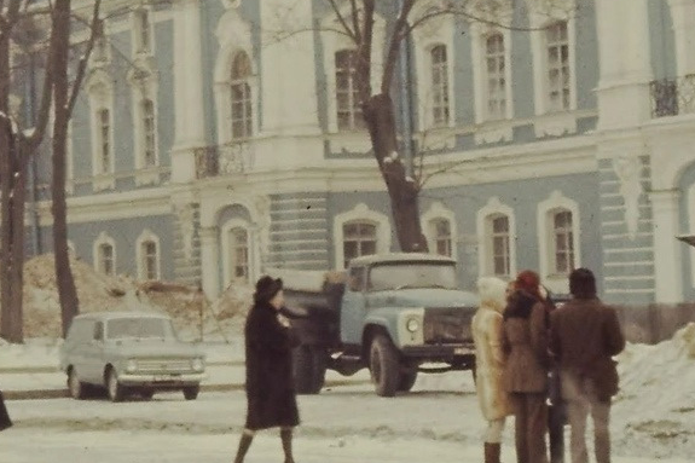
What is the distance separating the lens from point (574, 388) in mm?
20162

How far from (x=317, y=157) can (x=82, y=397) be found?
2258cm

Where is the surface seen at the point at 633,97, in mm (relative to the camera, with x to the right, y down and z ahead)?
(5350, -2508, 49576)

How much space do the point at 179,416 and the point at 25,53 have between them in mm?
34865

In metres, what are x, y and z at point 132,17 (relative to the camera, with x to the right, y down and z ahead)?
(-5.62, -5.59, 68.96)

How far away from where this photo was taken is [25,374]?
46.4m

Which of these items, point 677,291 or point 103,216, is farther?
point 103,216

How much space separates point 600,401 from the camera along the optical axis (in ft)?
65.4

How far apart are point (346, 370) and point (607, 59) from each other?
15.0 m

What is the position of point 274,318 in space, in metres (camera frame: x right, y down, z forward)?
(-0.59, 0.70, 21.49)

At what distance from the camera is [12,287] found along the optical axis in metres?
50.7

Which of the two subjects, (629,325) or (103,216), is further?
(103,216)

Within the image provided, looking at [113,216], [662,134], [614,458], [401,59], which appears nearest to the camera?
[614,458]

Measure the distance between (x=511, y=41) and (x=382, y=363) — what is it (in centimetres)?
2115

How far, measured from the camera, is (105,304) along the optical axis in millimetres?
64227

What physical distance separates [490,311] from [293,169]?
1535 inches

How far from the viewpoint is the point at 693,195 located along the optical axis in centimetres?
4823

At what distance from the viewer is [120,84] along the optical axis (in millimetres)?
70324

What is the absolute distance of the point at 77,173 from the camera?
242 ft

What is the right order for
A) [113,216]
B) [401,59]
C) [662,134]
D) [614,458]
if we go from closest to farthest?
[614,458] → [662,134] → [401,59] → [113,216]

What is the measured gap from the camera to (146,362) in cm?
3681

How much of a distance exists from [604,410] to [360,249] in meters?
40.9

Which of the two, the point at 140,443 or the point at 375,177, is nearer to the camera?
the point at 140,443
